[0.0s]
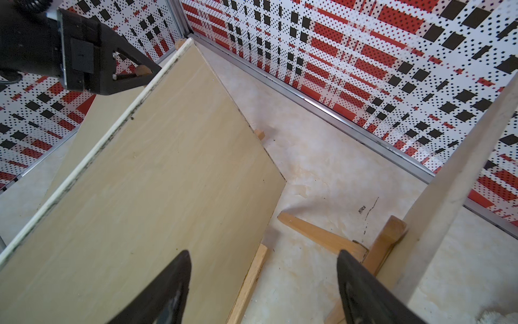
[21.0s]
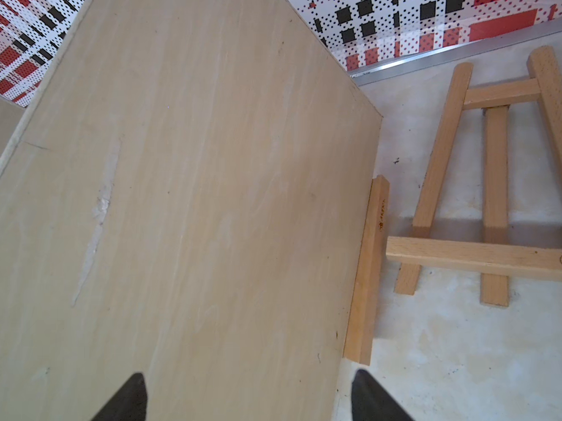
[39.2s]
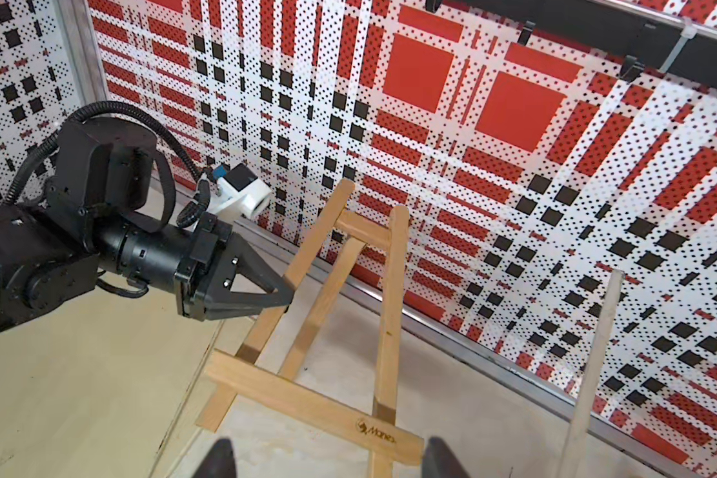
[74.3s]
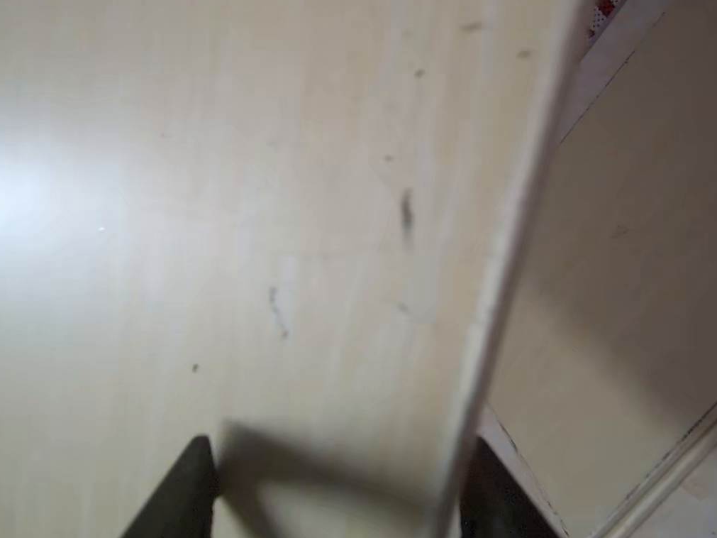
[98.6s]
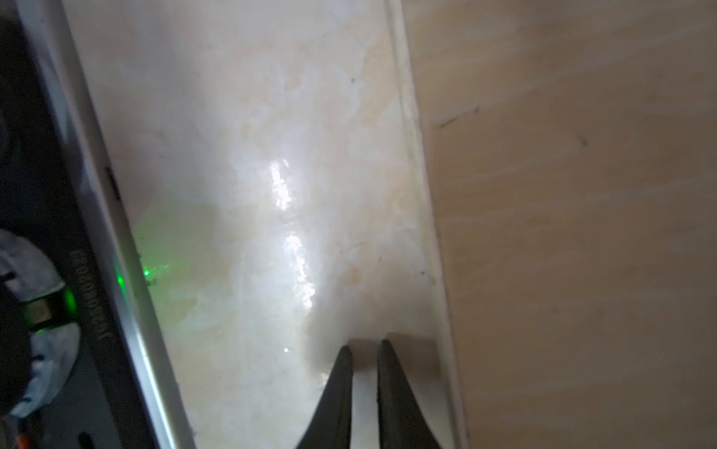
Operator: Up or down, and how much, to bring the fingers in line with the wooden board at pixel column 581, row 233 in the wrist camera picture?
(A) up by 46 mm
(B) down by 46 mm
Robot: (A)
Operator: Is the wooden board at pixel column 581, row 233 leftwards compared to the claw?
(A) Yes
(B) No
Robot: (B)
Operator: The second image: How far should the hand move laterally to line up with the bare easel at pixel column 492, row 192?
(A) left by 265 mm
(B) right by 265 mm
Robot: (B)
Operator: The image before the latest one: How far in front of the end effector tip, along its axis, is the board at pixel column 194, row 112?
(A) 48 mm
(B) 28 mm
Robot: (B)
